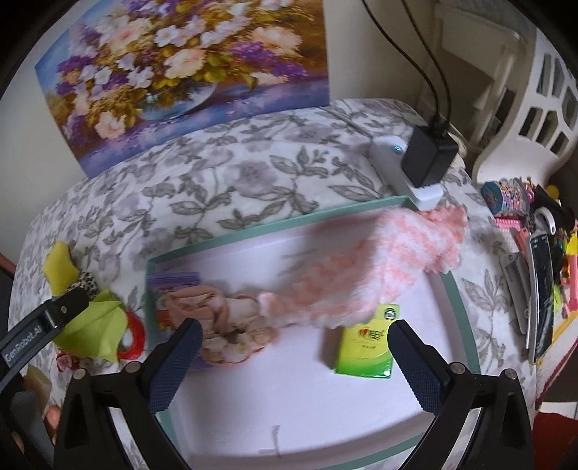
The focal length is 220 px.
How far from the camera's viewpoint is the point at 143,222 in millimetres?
265

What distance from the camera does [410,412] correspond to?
0.484ft

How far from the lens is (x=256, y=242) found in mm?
228

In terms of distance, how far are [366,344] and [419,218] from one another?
10.9 cm

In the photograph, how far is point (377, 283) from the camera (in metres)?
0.125

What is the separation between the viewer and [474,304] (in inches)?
7.25

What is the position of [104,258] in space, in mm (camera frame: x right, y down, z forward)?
(-290, 6, 250)

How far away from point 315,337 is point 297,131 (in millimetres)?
303

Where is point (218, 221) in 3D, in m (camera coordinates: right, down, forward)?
(-0.090, -0.041, 0.255)

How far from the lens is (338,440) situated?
144 millimetres

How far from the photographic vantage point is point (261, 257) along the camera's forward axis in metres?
0.227

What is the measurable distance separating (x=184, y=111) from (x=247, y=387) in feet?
1.456

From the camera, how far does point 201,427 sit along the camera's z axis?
0.505ft

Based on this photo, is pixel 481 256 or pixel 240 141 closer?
pixel 481 256

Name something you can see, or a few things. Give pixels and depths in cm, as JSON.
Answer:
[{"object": "fluffy pink-and-white cloth", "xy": [379, 267], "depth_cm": 13.1}, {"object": "green tissue pack", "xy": [364, 347], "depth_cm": 15.9}, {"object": "purple packet", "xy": [173, 282], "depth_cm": 19.1}, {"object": "peach scrunchie", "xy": [231, 325], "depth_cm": 17.3}, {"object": "teal-rimmed white tray", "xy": [274, 227], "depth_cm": 21.6}, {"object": "white power strip", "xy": [394, 163], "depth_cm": 24.2}]

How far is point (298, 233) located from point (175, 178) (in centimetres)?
22.3

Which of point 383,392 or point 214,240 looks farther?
point 214,240

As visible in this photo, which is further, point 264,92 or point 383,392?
point 264,92
